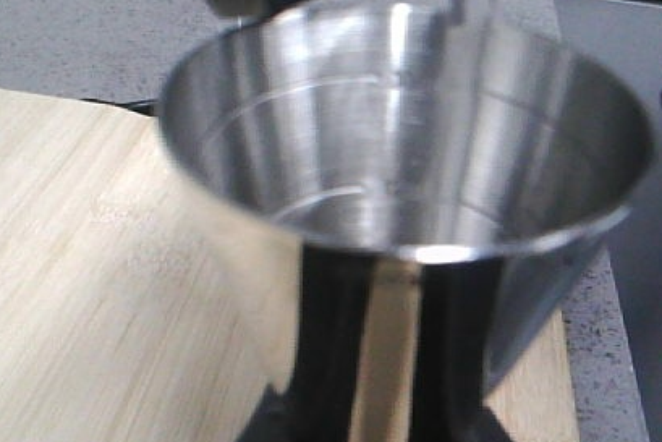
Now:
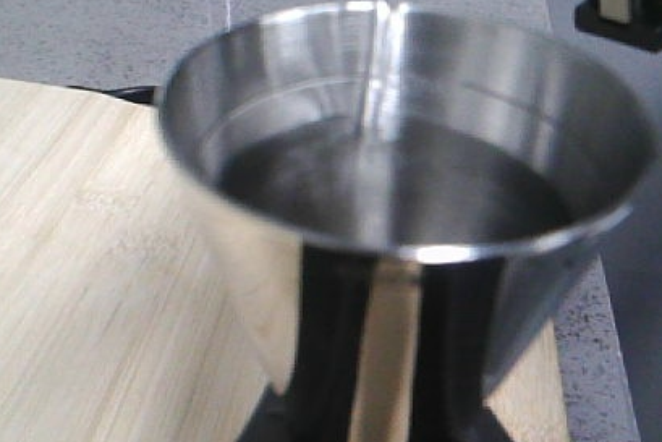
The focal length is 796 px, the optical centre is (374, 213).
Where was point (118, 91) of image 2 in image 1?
[132, 104]
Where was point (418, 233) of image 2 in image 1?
moved
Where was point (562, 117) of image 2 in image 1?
moved
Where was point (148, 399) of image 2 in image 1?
[161, 411]
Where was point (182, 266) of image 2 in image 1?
[195, 279]
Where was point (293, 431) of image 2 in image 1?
on the gripper
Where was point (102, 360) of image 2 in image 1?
[117, 372]
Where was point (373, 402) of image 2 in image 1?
on the gripper
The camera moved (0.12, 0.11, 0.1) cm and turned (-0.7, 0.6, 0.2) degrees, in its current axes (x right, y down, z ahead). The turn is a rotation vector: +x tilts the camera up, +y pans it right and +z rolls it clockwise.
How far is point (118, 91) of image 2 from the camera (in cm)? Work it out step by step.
Match in image 1: (132, 104)
Lens distortion: small
Corrected for the turn = (132, 104) rotated by (0.7, -0.6, -0.2) degrees = (122, 95)
Parallax in x = 122 - 118 = 4 px, too small to triangulate
Depth ~ 35.8 cm
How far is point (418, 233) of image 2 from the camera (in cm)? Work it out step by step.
Match in image 1: it moved, so can't triangulate
Depth ~ 11.0 cm
